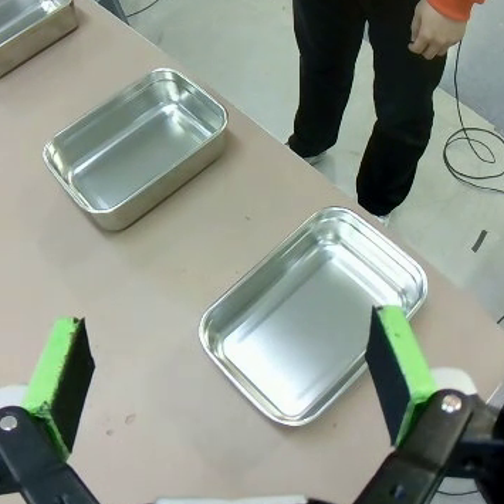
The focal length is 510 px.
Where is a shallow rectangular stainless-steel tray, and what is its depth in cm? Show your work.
Pixel: (288, 332)
Endpoints: (238, 387), (387, 239)
Size in pixels = √((387 - 238)² + (387 - 239)²) = 210 px
Real size ≈ 18.4 cm
Distance from the camera = focal length · real size / size in pixels = 510 · 18.4 / 210 = 44.7 cm
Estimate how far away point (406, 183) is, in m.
1.313
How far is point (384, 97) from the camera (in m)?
1.075
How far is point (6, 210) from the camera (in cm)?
56.4
